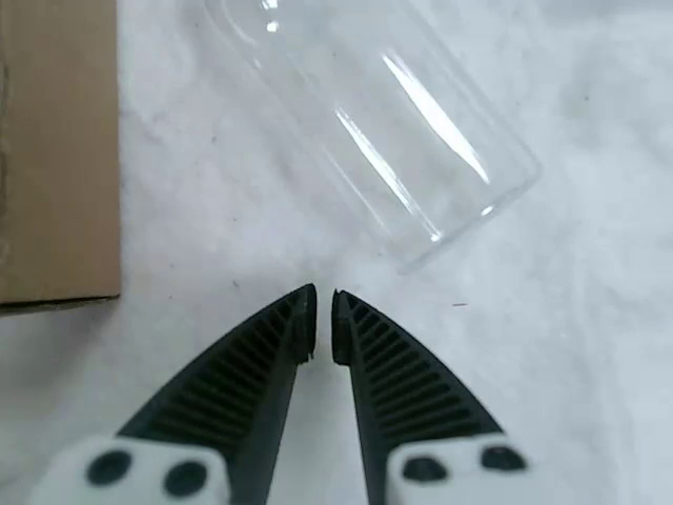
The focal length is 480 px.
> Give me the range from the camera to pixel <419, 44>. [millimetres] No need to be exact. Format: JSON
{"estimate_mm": 155}
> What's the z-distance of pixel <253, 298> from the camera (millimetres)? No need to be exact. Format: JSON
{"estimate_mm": 161}
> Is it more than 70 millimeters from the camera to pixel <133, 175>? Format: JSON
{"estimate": true}
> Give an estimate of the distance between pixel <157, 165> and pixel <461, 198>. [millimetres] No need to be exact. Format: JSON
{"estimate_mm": 103}
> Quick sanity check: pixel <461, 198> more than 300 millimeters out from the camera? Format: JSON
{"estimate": false}
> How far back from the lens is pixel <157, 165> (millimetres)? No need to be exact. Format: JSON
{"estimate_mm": 165}
